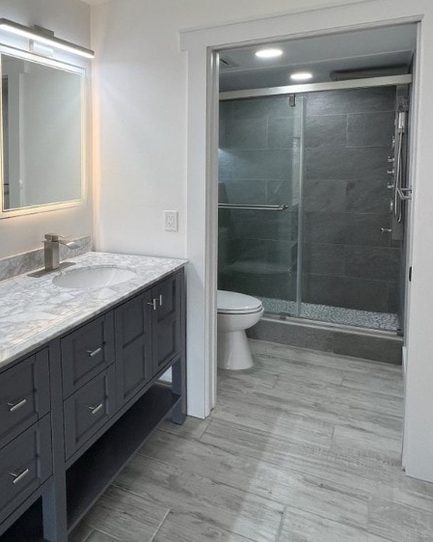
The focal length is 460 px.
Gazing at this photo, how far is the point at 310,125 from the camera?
3.97m

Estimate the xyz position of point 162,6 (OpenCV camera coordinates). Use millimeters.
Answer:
(-270, -1320, 2269)

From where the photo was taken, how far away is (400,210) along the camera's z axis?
349cm

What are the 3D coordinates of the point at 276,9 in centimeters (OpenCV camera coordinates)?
(27, -117, 204)

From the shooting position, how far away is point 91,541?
169 cm

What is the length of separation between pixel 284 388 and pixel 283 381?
86 mm

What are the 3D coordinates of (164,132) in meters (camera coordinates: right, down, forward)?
(-0.27, -0.72, 2.36)

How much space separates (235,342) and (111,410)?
1.43 metres

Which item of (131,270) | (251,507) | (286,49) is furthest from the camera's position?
(286,49)

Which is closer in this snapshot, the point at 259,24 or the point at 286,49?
the point at 259,24

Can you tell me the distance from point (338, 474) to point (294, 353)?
1.34 m

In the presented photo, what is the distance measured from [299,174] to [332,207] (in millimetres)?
426

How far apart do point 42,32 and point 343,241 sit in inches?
116

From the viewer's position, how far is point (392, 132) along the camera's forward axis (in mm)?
3774

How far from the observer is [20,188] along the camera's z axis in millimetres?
2076

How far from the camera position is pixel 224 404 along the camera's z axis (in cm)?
266

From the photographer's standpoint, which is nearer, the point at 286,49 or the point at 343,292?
the point at 286,49

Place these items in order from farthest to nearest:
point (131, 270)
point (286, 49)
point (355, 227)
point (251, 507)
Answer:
1. point (355, 227)
2. point (286, 49)
3. point (131, 270)
4. point (251, 507)

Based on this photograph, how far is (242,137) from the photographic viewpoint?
13.3ft

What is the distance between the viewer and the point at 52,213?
2.30m

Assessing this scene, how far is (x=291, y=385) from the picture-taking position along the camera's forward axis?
2.89 m

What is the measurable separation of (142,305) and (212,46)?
1283 millimetres
